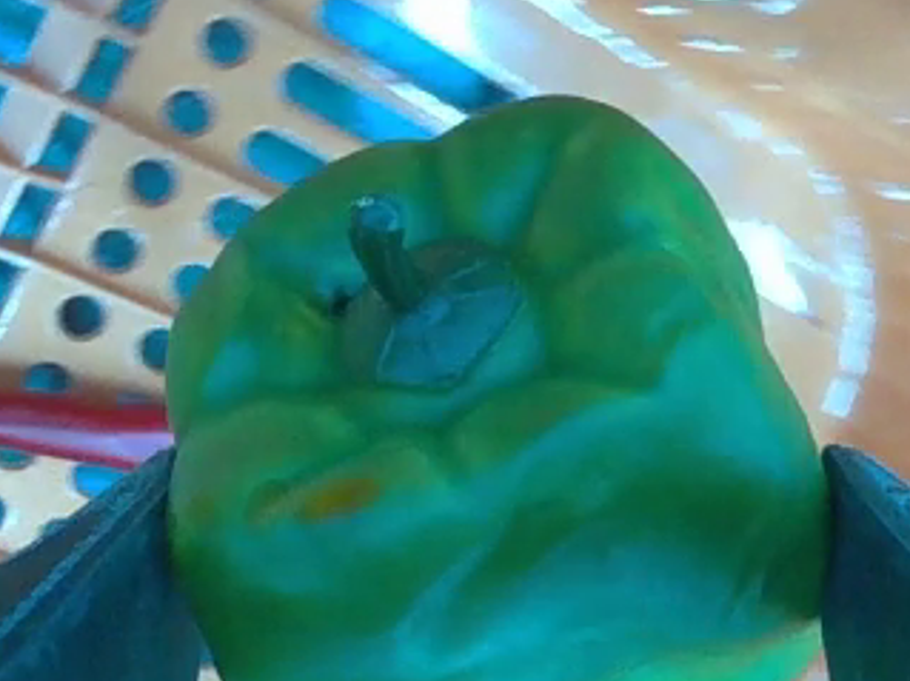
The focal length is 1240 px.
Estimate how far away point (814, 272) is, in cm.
30.5
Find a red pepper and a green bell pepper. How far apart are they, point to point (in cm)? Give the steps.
Red pepper: pixel (52, 425), depth ~ 24.2 cm
Green bell pepper: pixel (497, 517), depth ~ 11.3 cm
Gap in the image plane ~ 9.1 cm
Depth gap = 24.2 - 11.3 = 12.9 cm
Total distance = sqrt(gap in the image plane**2 + depth gap**2) = sqrt(9.1**2 + 12.9**2) = 15.8 cm
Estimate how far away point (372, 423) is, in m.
0.12
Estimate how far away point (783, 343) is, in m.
0.31
